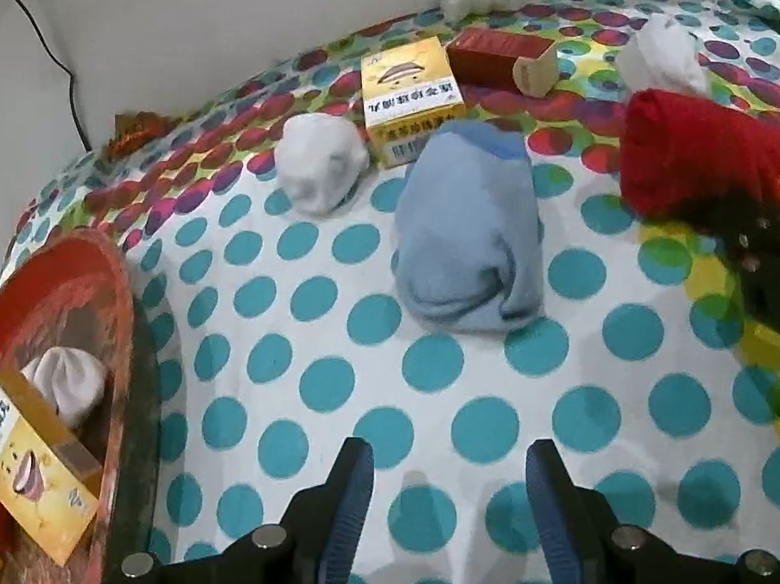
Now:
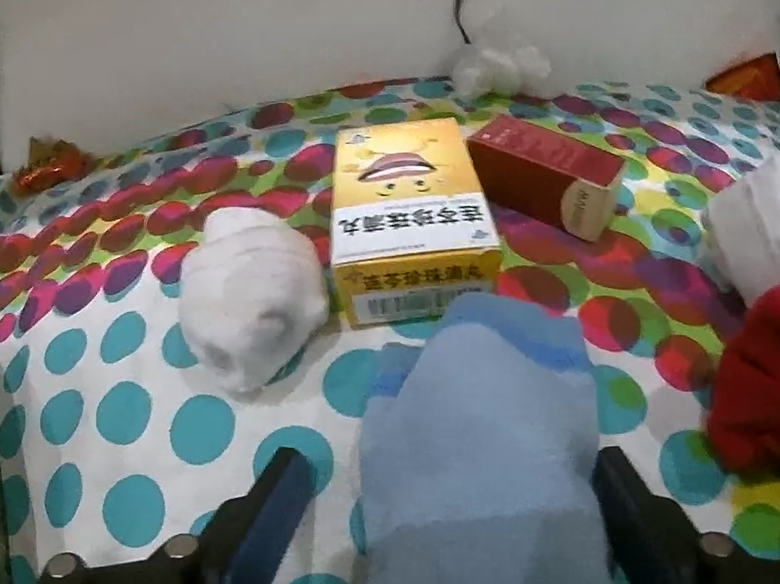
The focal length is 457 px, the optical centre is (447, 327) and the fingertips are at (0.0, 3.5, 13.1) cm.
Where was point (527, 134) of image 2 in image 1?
[485, 36]
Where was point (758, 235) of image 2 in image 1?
[643, 68]
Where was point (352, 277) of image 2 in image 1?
[379, 133]
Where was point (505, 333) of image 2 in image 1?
[463, 136]
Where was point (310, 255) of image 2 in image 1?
[354, 129]
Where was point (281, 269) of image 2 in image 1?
[338, 133]
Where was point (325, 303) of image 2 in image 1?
[367, 154]
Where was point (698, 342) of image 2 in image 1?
[616, 146]
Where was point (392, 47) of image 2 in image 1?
out of view
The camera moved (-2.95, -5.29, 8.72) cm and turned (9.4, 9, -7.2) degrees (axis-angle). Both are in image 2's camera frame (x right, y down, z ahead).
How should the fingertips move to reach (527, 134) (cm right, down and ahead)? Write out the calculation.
In image 1: (485, 36)
Lens distortion: too large to triangulate
Estimated depth ≈ 17.5 cm
Right of the camera ≈ 3.3 cm
Down from the camera ≈ -8.0 cm
Offset = (right, down, depth) − fingertips = (3.3, -8.0, 17.5) − (0.0, 3.5, 13.1) = (3.3, -11.5, 4.4) cm
Between the fingers? no
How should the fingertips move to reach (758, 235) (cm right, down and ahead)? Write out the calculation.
In image 1: (643, 68)
Lens distortion: noticeable, but triangulation still works here
Without the rotation = (643, 68) rotated by (-9.4, -9, 7.2) degrees = (575, 189)
Disparity in x = 575 − 758 = -183 px
Pixels from centre = 575 − 447 = 128 px
Depth = (focal length × move right − pixels from centre × move ahead) / disparity = (457 × (-2.95) − 128 × 8.72) / (-183) = (-1348.15 − 1116.16) / (-183) = -2464.31 / (-183) = 13.5 cm
Right of the camera ≈ 11.2 cm
Down from the camera ≈ -3.3 cm
Offset = (right, down, depth) − fingertips = (11.2, -3.3, 13.5) − (0.0, 3.5, 13.1) = (11.2, -6.8, 0.4) cm
Between the fingers? no
